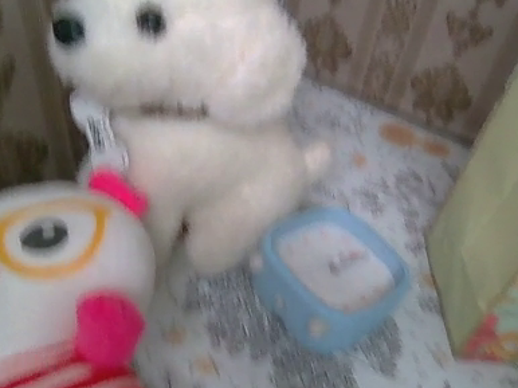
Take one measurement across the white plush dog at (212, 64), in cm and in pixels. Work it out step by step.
Actual size ~ 11.4 cm
Opposite edges: (112, 114), (294, 24)
Size in pixels = sqrt((294 - 112)**2 + (114 - 24)**2) = 203 px
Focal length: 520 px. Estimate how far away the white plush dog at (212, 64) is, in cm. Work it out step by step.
Depth = focal length * actual size / size in pixels = 520 * 11.4 / 203 = 29.2 cm
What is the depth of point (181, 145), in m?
0.308
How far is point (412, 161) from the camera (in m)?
0.508
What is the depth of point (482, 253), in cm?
33.4
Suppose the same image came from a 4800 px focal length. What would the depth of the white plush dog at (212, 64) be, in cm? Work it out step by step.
Depth = focal length * actual size / size in pixels = 4800 * 11.4 / 203 = 269.6 cm
